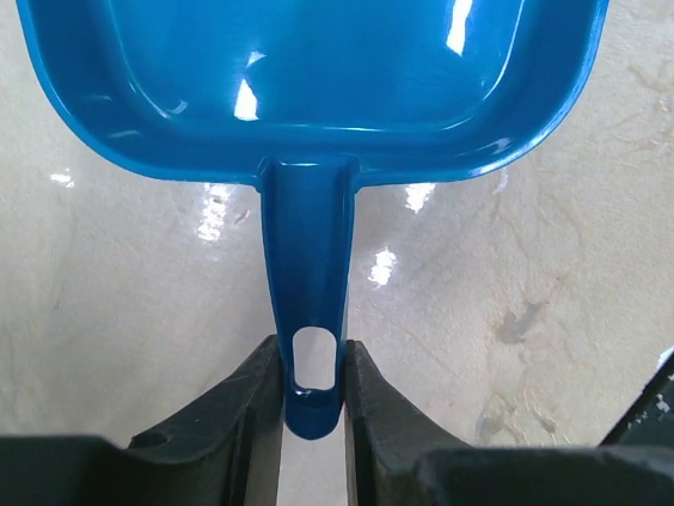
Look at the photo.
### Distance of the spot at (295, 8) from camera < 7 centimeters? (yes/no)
No

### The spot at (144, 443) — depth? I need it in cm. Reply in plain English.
The depth of the spot at (144, 443) is 6.7 centimeters.

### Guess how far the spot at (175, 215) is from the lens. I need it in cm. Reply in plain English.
The distance from the camera to the spot at (175, 215) is 17.2 centimeters.

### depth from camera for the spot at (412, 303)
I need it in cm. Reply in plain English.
The estimated depth of the spot at (412, 303) from the camera is 18.6 centimeters.

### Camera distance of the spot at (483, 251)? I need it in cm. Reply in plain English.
The spot at (483, 251) is at a depth of 17.6 centimeters.

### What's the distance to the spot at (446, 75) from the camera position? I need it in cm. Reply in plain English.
The estimated depth of the spot at (446, 75) from the camera is 12.7 centimeters.

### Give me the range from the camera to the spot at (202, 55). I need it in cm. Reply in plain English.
In this image, the depth of the spot at (202, 55) is roughly 12.8 centimeters.

